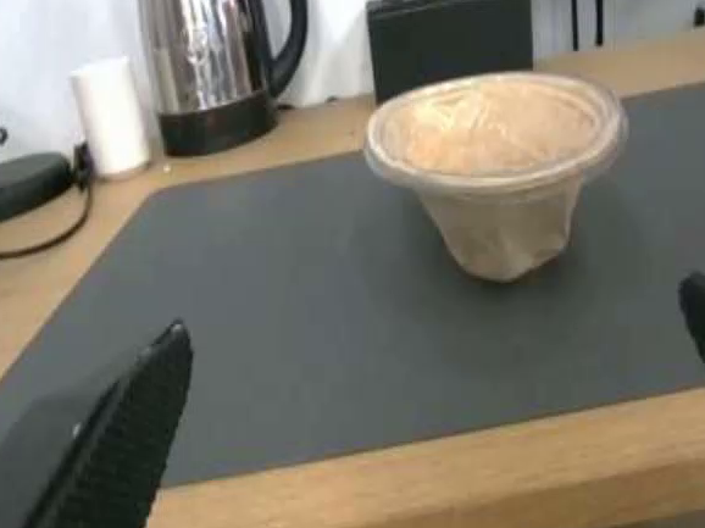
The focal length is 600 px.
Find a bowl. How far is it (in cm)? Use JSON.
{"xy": [499, 150], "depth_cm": 44.0}
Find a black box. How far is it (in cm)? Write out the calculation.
Pixel: (466, 32)
Opposite edges: (371, 52), (530, 20)
Span in pixels = sqrt((530 - 371)^2 + (52 - 20)^2) = 162 px
Real span ≈ 19.6 cm
Depth = focal length * real span / span in pixels = 600 * 19.6 / 162 = 72.6 cm
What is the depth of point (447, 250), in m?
0.399
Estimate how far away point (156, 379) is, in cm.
10.3
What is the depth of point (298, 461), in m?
0.261
